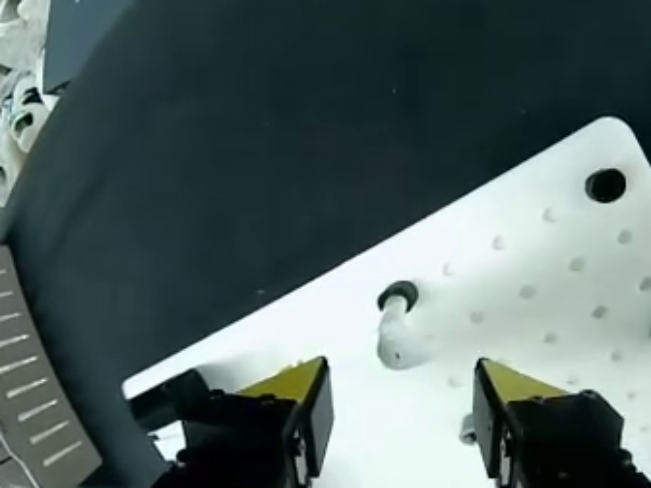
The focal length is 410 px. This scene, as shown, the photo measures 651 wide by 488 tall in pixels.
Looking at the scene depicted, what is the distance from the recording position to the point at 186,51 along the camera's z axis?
0.180m

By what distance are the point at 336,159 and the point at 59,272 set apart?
239mm

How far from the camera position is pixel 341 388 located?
163 millimetres

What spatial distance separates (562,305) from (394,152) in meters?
0.083

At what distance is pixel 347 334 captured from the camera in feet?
0.518

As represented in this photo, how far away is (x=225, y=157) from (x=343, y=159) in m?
0.058

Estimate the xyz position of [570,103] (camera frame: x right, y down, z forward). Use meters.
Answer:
(0.084, -0.049, 0.117)

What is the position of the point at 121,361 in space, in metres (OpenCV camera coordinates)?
(-0.138, 0.078, 0.241)

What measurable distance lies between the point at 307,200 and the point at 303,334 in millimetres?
55

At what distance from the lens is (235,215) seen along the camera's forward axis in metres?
0.180

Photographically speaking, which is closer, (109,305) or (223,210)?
(223,210)

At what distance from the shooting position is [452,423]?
0.480 ft

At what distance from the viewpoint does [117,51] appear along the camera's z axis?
20.4 cm

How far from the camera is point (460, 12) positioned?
0.127 meters

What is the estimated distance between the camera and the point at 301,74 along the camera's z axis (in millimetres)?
157

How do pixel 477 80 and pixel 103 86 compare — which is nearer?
pixel 477 80

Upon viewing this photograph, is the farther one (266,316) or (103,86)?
(103,86)
